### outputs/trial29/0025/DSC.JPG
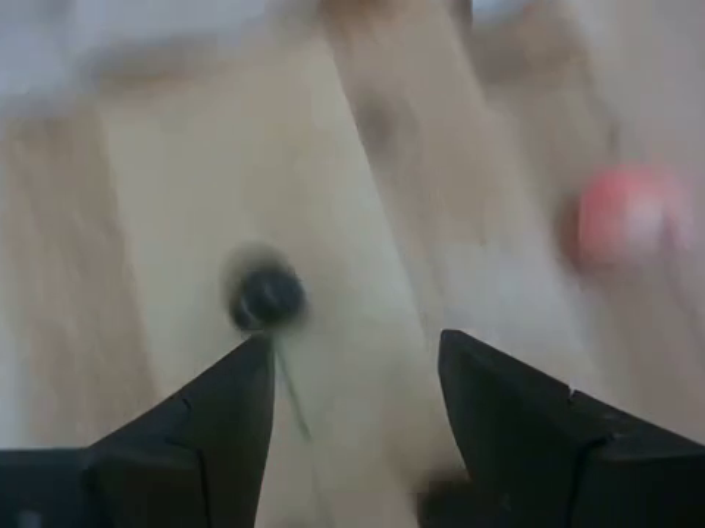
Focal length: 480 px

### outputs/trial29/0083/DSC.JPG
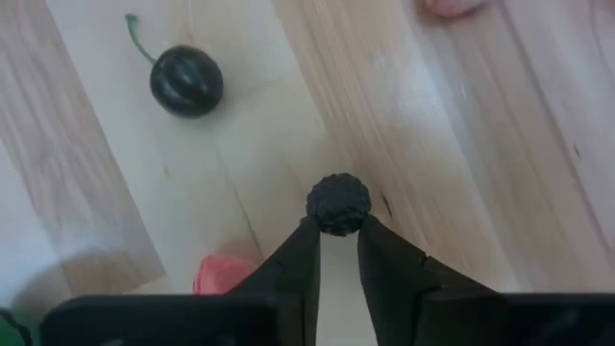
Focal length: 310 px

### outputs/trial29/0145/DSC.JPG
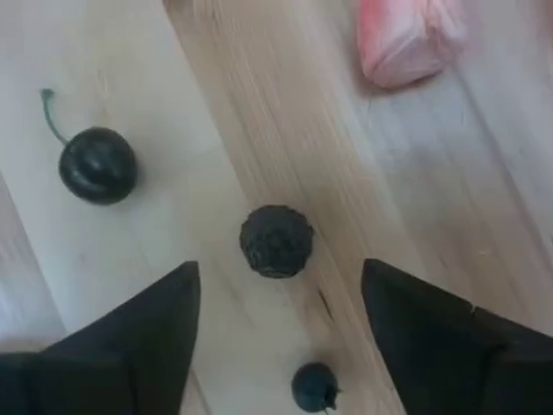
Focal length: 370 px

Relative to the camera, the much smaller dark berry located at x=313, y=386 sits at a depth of 4.6 inches.
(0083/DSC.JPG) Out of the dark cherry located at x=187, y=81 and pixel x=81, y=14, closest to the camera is the dark cherry located at x=187, y=81.
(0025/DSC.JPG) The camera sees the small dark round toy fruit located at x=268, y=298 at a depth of 5.3 inches.
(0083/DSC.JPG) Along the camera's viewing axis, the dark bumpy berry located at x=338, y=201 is 4.2 inches out.
